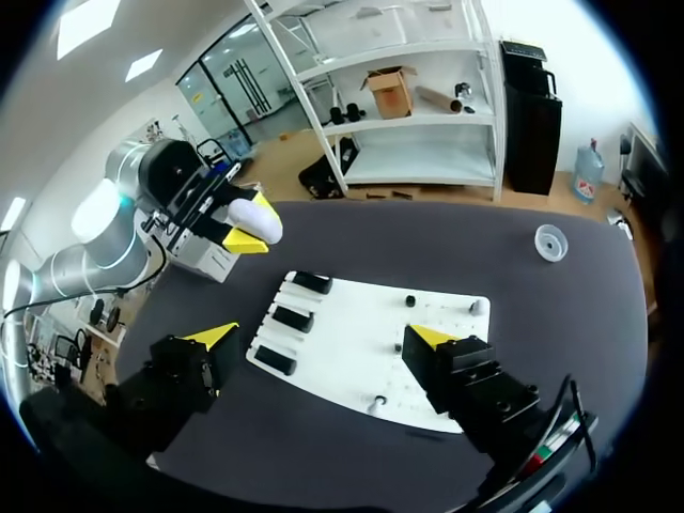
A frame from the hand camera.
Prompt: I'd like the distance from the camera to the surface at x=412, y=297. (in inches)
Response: I'd estimate 10.0 inches.

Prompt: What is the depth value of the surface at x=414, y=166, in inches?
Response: Depth: 56.5 inches.

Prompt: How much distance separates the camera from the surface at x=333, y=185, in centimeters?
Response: Maybe 171.5 centimeters.

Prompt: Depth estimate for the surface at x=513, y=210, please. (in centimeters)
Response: About 27.9 centimeters from the camera.

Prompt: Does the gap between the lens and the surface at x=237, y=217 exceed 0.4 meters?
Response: No

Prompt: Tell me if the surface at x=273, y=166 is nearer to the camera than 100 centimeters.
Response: No

